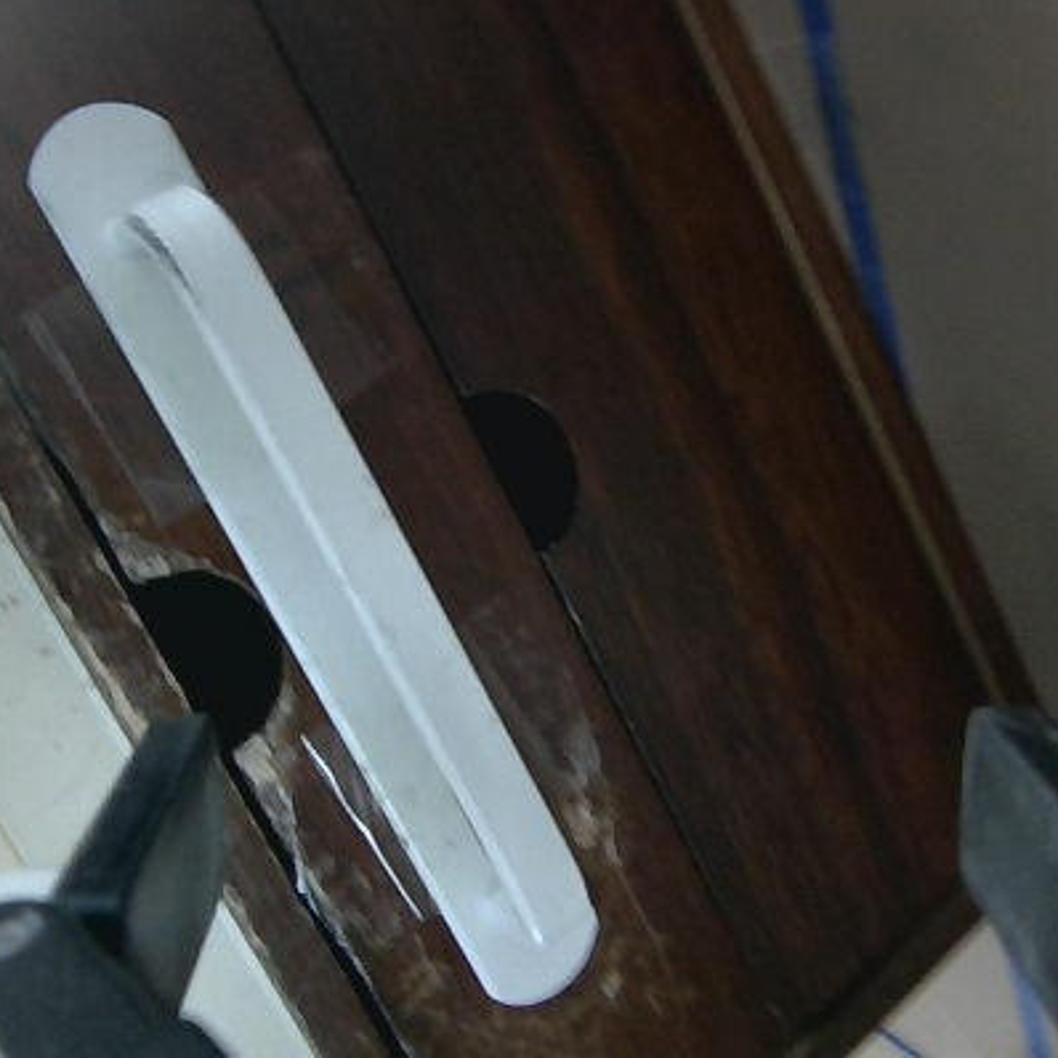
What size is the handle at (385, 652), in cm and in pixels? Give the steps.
Actual size: about 20.9 cm
Edge pixels: (78, 109), (570, 979)
Size in pixels = sqrt((570 - 78)^2 + (979 - 109)^2) = 999 px
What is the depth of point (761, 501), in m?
0.309
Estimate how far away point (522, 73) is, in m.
0.283
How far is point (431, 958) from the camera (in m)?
0.264
